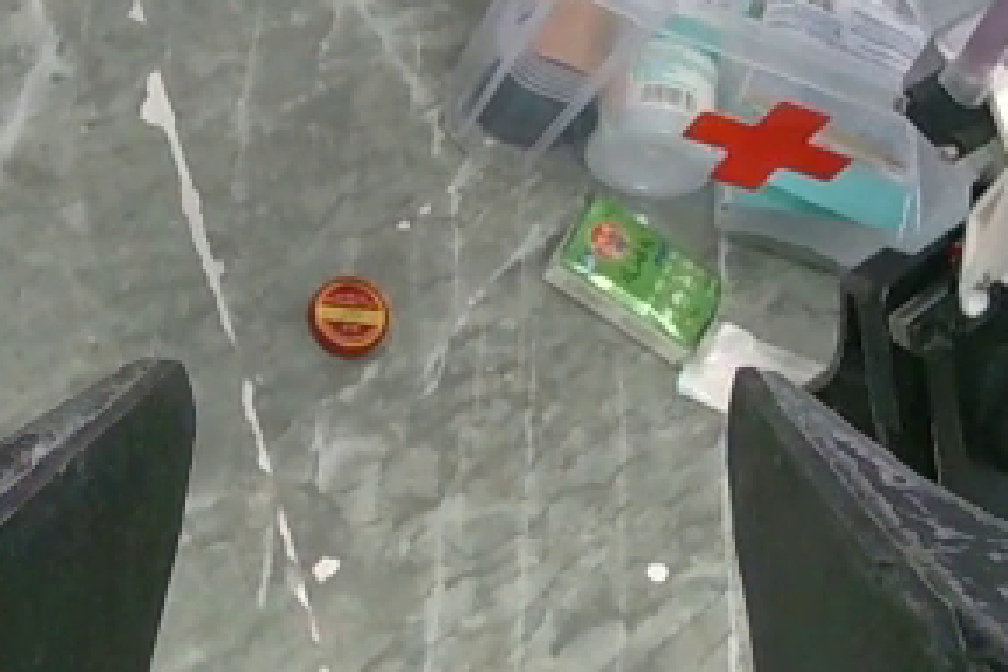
(1) As the camera sees it, on which side, left or right, is the small red cap located at <348, 306> free to be touched without a sideways swipe also catching the green packet located at <610, 264>?
Solution: left
(2) Drag the small red cap located at <348, 306> horizontally toward the nearest side edge of the frame. Which of its sides is at the back, left or right?
Solution: right
